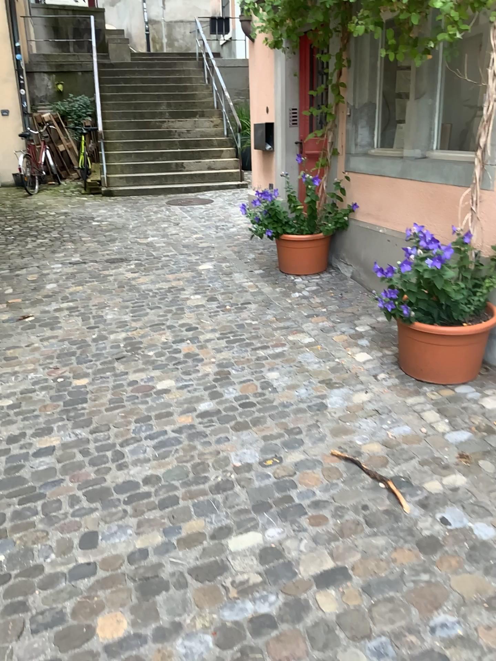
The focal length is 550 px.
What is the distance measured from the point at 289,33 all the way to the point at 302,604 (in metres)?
3.95

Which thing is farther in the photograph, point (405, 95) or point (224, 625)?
point (405, 95)

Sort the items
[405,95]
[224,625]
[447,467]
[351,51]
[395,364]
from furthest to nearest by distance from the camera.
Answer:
[351,51] → [405,95] → [395,364] → [447,467] → [224,625]

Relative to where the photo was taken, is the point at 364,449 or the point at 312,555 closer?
the point at 312,555

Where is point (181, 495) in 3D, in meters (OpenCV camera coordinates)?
(-0.27, 0.70, 2.24)

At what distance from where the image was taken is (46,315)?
403cm

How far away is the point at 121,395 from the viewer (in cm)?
298

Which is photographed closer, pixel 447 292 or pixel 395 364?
pixel 447 292

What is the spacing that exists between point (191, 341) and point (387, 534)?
6.25 feet

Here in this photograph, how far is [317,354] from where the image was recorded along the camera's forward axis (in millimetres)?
3365

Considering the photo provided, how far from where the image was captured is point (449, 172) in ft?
11.0

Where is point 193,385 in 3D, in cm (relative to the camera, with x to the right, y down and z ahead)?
(-30, 34, 306)

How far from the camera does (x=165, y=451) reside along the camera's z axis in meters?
2.51

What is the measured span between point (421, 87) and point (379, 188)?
73 centimetres

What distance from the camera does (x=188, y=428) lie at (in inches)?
105

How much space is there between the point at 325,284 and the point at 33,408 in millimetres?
2481

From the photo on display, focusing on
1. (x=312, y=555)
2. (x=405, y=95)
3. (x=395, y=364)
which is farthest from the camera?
(x=405, y=95)

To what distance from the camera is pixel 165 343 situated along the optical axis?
3547 mm

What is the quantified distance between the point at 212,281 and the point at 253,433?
7.15ft

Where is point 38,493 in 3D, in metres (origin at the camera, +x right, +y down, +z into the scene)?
(-0.87, 0.71, 2.29)

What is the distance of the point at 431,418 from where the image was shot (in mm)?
2691

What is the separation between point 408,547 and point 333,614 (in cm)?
40

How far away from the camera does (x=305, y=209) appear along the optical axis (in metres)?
4.55
